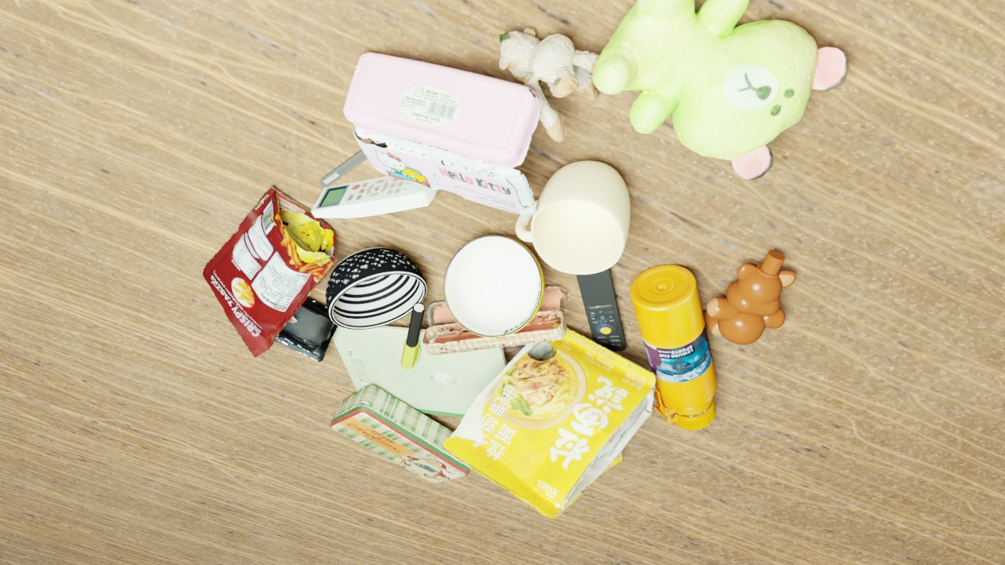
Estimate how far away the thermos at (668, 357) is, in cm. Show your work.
Opposite edges: (658, 265), (693, 429)
Actual size parallel to the image plane ~ 20.8 cm
Size in pixels = sqrt((693 - 658)**2 + (429 - 265)**2) = 168 px
Focal length ~ 720 px
Depth = focal length * actual size / size in pixels = 720 * 20.8 / 168 = 89.1 cm
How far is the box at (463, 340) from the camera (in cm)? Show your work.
Opposite edges: (424, 332), (563, 312)
Actual size parallel to the image plane ~ 17.5 cm
Size in pixels = sqrt((563 - 424)**2 + (332 - 312)**2) = 140 px
Depth = focal length * actual size / size in pixels = 720 * 17.5 / 140 = 90.0 cm
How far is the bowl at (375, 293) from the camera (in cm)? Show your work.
Opposite edges: (326, 288), (426, 288)
Actual size parallel to the image plane ~ 12.1 cm
Size in pixels = 426 - 326 = 100 px
Depth = focal length * actual size / size in pixels = 720 * 12.1 / 100 = 87.1 cm
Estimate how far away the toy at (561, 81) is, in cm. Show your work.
Opposite edges: (555, 33), (556, 141)
Actual size parallel to the image plane ~ 10.1 cm
Size in pixels = sqrt((556 - 555)**2 + (141 - 33)**2) = 108 px
Depth = focal length * actual size / size in pixels = 720 * 10.1 / 108 = 67.3 cm
